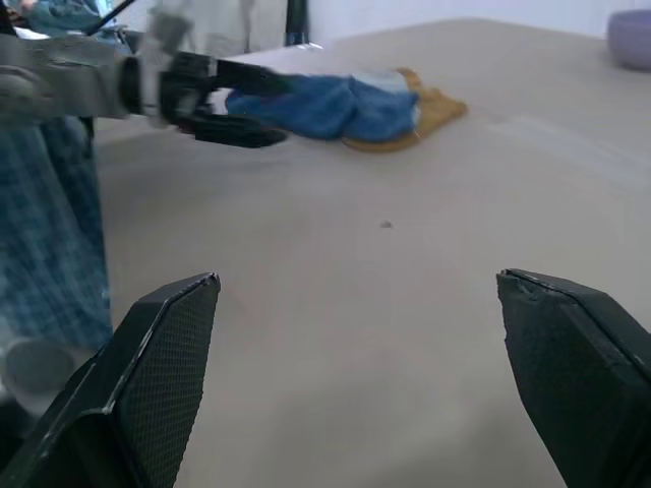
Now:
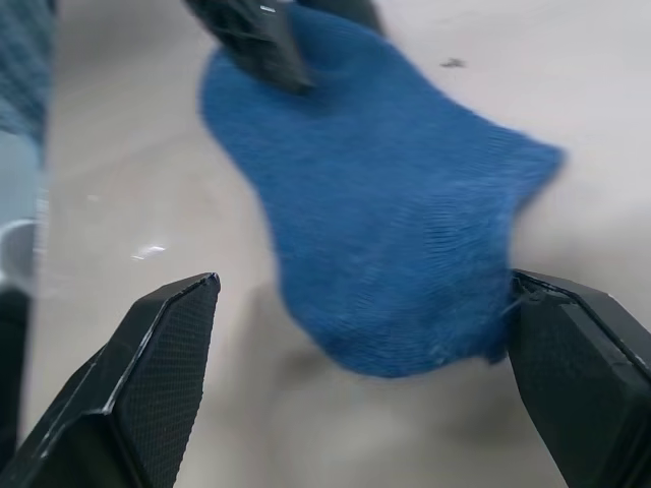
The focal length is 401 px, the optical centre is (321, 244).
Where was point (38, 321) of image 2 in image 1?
hidden
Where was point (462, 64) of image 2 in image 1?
[393, 225]
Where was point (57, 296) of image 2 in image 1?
hidden
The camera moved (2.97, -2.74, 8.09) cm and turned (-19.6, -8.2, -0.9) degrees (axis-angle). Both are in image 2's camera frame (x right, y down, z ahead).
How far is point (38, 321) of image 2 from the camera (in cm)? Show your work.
Same point in image 1: hidden, so can't triangulate
Estimated depth ≈ 13.2 cm
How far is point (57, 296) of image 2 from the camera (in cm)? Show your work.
Same point in image 1: hidden, so can't triangulate
Estimated depth ≈ 13.7 cm
